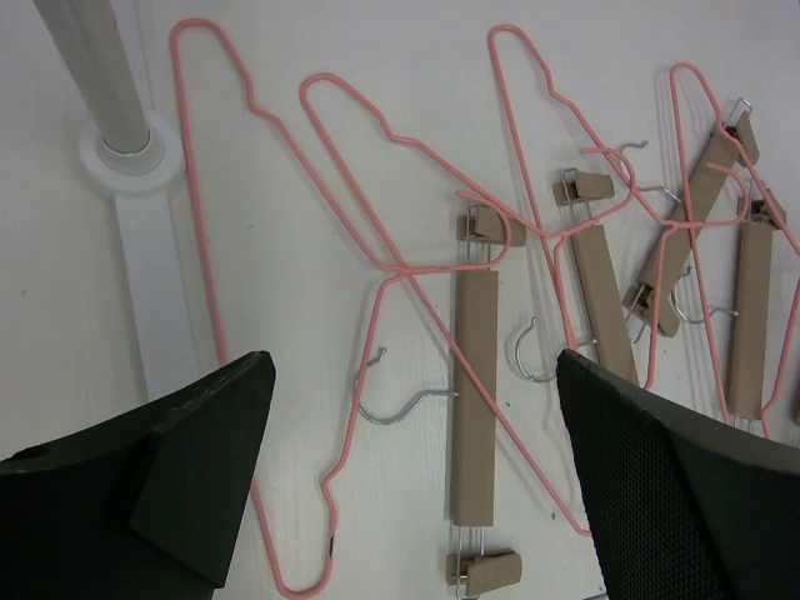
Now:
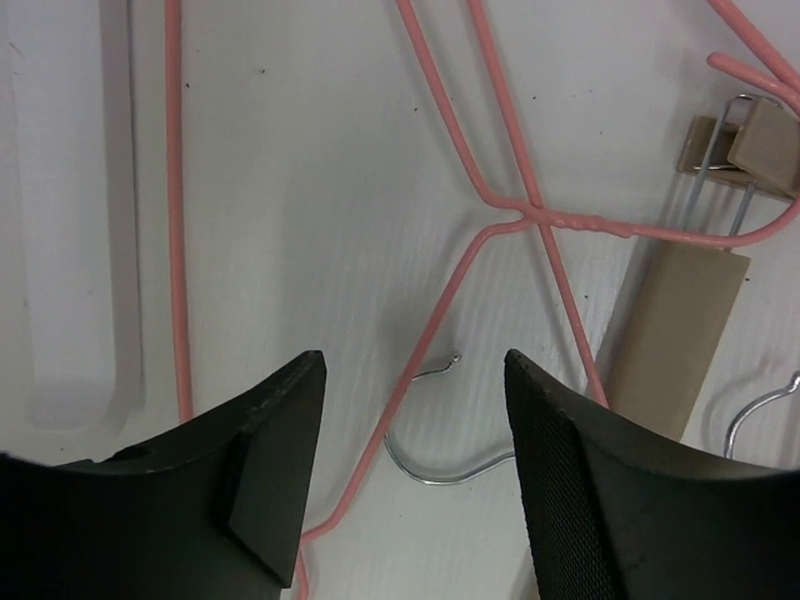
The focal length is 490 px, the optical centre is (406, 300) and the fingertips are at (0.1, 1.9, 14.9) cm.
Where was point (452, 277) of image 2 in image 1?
[373, 310]
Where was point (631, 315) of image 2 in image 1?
[459, 309]
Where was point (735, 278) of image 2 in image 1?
[495, 281]
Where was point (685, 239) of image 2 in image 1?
[471, 268]
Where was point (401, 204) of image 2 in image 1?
[338, 280]
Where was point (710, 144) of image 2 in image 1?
[467, 226]
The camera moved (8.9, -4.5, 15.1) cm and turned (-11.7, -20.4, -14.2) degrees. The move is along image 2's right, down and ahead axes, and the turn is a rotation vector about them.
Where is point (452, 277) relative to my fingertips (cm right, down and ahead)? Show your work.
In image 1: (373, 310)
Lens distortion: small
Without the rotation = (373, 310) rotated by (11.7, 20.4, 14.2) degrees = (563, 221)
Parallax in x = 563 - 452 = 111 px
Pixels from centre = 563 - 406 = 157 px
Depth = (focal length * move right - pixels from centre * move ahead) / parallax = (490 * 8.9 - 157 * 15.1) / 111 = (4361 - 2370.7) / 111 = 1990.3 / 111 = 17.9 cm
Right of the camera = (x - centre x) * depth / focal length = (452 - 406) * 17.9 / 490 = 1.7 cm
Down from the camera = (y - centre y) * depth / focal length = (277 - 300) * 17.9 / 490 = -0.8 cm
From the fingertips = (right, down, depth) - fingertips = (1.7, -0.8, 17.9) - (0.1, 1.9, 14.9) = (1.6, -2.7, 3.0) cm
Would closing now pinch that exact spot? no
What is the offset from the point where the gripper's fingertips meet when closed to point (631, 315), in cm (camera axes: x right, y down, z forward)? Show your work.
In image 1: (459, 309)
Lens distortion: small
Without the rotation = (459, 309) rotated by (11.7, 20.4, 14.2) degrees = (661, 241)
Parallax in y = 241 - 315 = -74 px
Pixels from centre = 241 - 300 = -59 px
Depth = (focal length * move down - pixels from centre * move ahead) / parallax = (490 * (-4.5) - (-59) * 15.1) / (-74) = (-2205 - (-890.9)) / (-74) = -1314.1 / (-74) = 17.8 cm
Right of the camera = (x - centre x) * depth / focal length = (631 - 406) * 17.8 / 490 = 8.2 cm
Down from the camera = (y - centre y) * depth / focal length = (315 - 300) * 17.8 / 490 = 0.5 cm
From the fingertips = (right, down, depth) - fingertips = (8.2, 0.5, 17.8) - (0.1, 1.9, 14.9) = (8.1, -1.4, 2.9) cm
Would closing now pinch that exact spot? no
